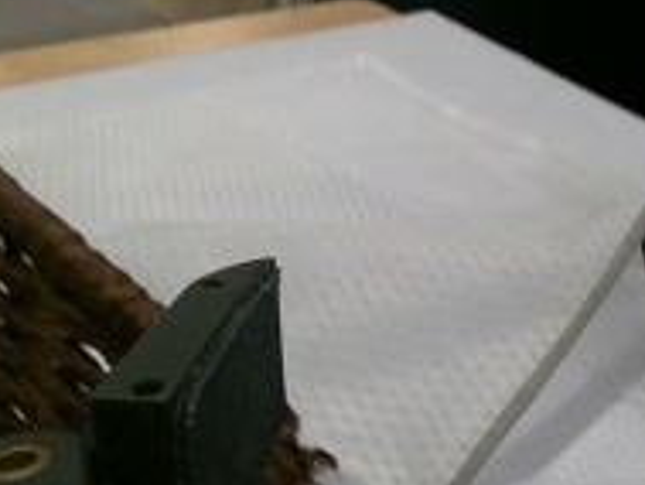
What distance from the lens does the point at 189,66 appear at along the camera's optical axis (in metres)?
0.506

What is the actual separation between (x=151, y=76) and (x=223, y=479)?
1.425 feet

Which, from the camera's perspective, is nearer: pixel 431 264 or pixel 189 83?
pixel 431 264

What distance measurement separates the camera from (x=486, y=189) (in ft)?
1.368

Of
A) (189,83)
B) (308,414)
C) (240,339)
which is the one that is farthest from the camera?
(189,83)

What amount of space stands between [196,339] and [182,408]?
0.012 meters

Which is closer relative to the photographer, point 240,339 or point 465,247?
point 240,339

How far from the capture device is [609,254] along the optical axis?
37.6 centimetres

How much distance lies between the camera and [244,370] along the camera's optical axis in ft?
0.289

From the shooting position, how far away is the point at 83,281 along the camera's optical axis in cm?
14.2

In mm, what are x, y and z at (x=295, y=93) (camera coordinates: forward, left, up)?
(487, 15, 93)

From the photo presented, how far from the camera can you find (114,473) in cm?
7.3

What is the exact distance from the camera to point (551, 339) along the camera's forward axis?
31.7 cm

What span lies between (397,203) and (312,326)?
0.111 m

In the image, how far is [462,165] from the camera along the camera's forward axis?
43.7 cm

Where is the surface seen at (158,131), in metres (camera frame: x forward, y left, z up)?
(0.427, 0.087, 0.059)

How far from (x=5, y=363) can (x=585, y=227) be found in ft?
1.002
